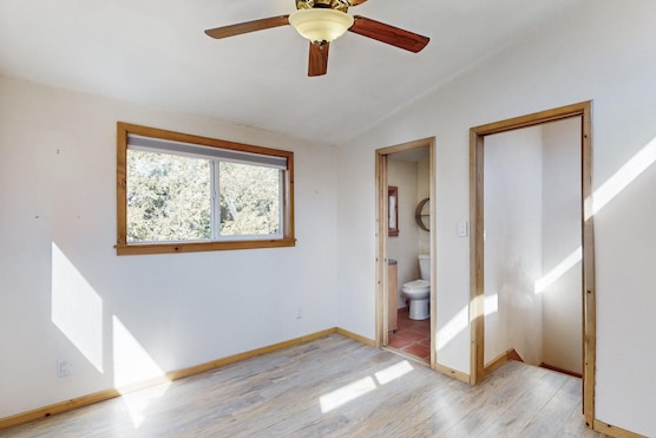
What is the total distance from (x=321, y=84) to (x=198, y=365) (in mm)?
2569

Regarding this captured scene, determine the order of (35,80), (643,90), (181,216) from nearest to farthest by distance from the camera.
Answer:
(643,90) → (35,80) → (181,216)

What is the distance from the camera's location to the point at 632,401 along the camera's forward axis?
6.33 ft

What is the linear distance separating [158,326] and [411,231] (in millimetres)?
3571

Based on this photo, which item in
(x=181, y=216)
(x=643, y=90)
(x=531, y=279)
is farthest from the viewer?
(x=531, y=279)

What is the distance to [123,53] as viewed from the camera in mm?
2139

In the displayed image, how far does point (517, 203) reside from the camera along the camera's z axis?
3.30m

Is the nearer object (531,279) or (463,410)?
(463,410)

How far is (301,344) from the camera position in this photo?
3605 mm

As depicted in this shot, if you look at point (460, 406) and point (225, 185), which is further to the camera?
point (225, 185)

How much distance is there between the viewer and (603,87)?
2065 millimetres

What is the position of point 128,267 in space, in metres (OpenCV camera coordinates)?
(-1.51, 0.37, 2.63)

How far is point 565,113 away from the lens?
2235mm

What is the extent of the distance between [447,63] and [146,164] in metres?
2.49

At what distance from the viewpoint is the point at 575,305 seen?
3.51 m

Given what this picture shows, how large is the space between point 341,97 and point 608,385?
2.78 m

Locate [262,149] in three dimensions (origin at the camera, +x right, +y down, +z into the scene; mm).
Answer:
(-633, -676, 3372)

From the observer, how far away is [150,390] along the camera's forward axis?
2.67 meters

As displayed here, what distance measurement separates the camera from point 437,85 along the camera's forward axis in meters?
2.92

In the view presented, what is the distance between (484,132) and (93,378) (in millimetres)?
3420

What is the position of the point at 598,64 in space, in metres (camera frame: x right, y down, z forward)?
(1.68, -0.96, 2.09)

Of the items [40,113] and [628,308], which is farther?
[40,113]

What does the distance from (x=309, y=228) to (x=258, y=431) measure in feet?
6.70
